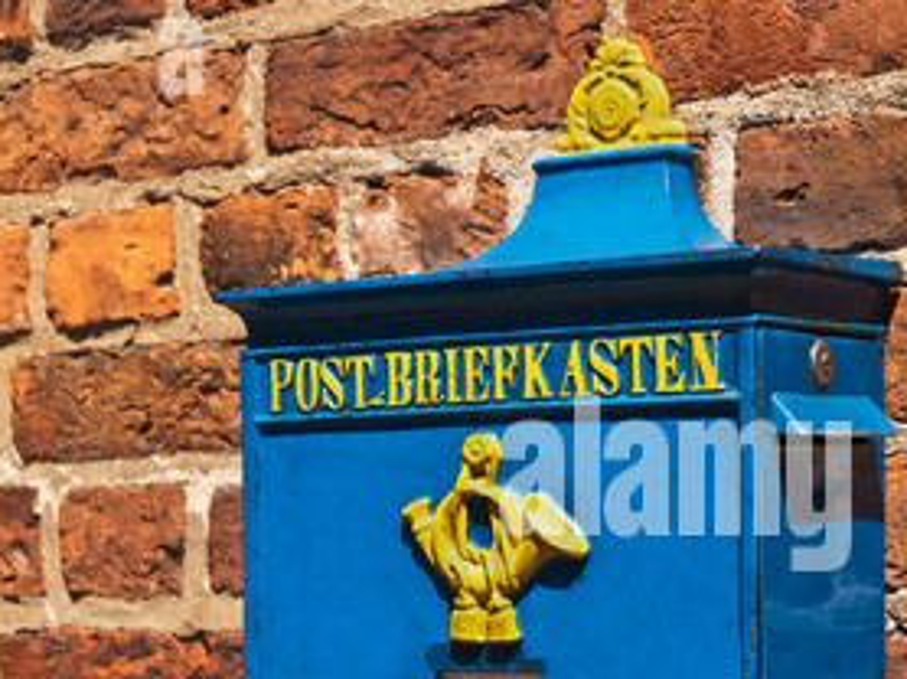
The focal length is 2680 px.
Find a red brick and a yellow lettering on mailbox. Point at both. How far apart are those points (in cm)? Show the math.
Red brick: at (109, 128), depth: about 243.2 cm
Yellow lettering on mailbox: at (497, 373), depth: about 197.7 cm
Offset across the image: about 45.5 cm
Depth offset = 243.2 - 197.7 = 45.5 cm
Straight-line distance = sqrt(offset across the image^2 + depth offset^2) = sqrt(45.5^2 + 45.5^2) = 64.3 cm
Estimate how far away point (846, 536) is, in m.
2.024
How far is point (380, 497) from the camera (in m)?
2.017
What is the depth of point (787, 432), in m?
1.906
